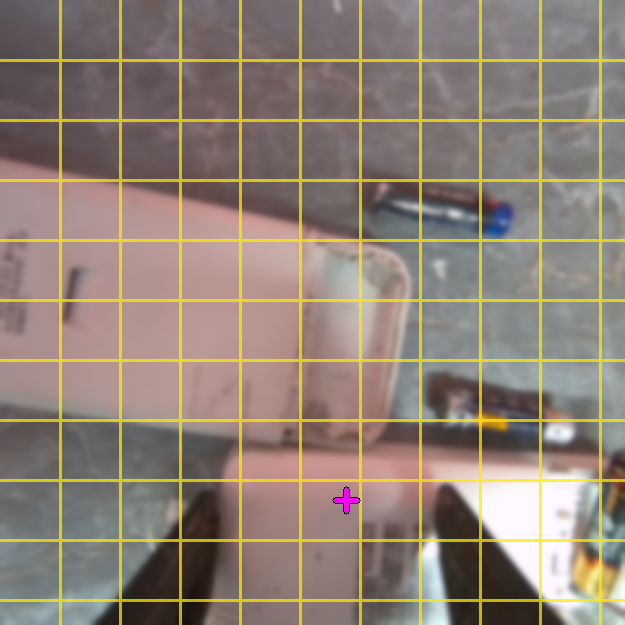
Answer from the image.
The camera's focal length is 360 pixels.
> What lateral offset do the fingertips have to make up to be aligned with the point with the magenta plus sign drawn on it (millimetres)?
right: 6 millimetres
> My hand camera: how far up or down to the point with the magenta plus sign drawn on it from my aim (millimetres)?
up: 4 millimetres
